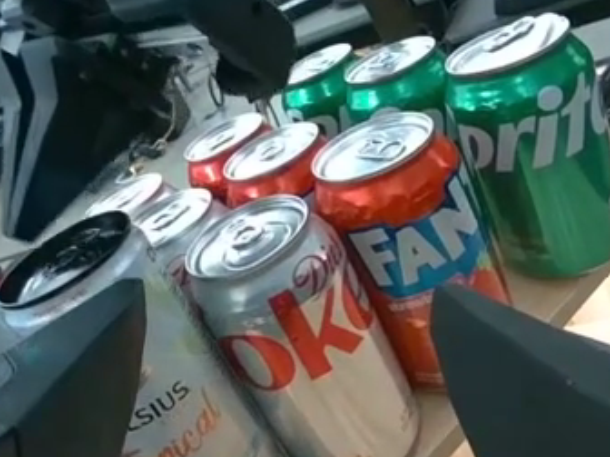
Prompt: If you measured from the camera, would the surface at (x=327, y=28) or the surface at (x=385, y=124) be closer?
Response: surface at (x=385, y=124)

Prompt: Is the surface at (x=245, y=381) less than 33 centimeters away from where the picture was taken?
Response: Yes

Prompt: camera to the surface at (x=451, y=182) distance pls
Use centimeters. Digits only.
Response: 24.0

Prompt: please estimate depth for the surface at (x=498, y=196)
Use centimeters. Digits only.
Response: 30.0

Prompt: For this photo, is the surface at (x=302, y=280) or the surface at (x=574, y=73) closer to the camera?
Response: surface at (x=302, y=280)

